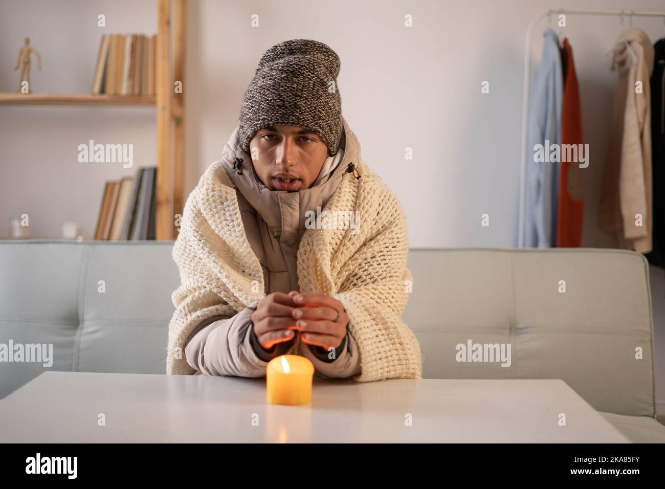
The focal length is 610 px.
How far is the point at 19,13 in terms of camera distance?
2.58 meters

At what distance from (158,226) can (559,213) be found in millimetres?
1547

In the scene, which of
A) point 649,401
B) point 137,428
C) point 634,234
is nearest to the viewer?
point 137,428

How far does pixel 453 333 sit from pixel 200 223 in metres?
0.78

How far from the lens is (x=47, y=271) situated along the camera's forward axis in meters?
1.60

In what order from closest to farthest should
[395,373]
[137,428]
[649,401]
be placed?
[137,428], [395,373], [649,401]

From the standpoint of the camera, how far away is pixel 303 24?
259 centimetres

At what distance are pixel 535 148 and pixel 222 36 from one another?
4.54 feet

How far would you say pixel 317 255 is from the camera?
1.11 m

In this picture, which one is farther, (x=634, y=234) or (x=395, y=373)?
(x=634, y=234)

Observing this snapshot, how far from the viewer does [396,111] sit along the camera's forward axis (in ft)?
8.58

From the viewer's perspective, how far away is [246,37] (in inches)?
102

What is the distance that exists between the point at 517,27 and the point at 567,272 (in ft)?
4.61

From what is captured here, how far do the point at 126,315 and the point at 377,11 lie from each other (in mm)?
1713

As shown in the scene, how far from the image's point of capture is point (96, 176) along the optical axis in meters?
2.63

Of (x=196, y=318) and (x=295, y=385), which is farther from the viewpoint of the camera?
(x=196, y=318)

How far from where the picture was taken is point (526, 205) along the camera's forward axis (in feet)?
7.89

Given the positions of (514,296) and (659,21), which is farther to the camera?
(659,21)

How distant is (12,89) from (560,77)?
2250 millimetres

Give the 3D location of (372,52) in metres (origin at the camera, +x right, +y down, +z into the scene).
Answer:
(0.17, -0.82, 2.60)

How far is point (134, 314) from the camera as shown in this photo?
5.21ft

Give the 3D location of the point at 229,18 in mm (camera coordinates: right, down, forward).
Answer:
(-439, -969, 2596)

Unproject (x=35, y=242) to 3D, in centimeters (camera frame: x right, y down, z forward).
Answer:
(-80, 0, 163)
